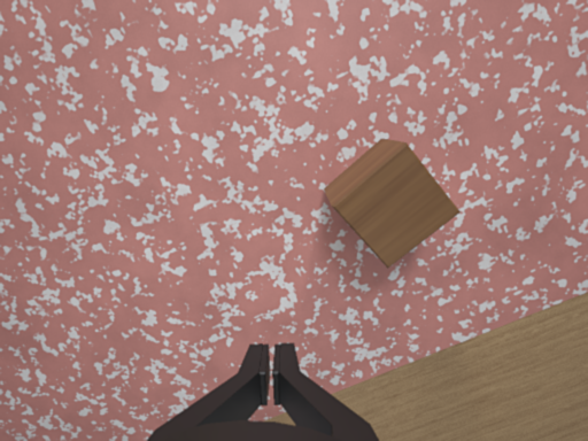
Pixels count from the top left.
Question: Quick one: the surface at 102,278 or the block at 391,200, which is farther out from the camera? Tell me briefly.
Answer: The surface at 102,278 lies farther out.

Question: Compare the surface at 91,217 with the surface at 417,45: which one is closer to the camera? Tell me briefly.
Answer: The surface at 417,45, it seems.

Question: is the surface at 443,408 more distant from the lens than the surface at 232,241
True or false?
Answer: True

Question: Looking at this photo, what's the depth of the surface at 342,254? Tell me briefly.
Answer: Estimated at 27.4 cm.

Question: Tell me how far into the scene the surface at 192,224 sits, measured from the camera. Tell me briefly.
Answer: I'd say 26.5 cm.

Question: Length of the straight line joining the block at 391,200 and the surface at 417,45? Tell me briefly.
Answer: Around 11.7 cm, point to point.

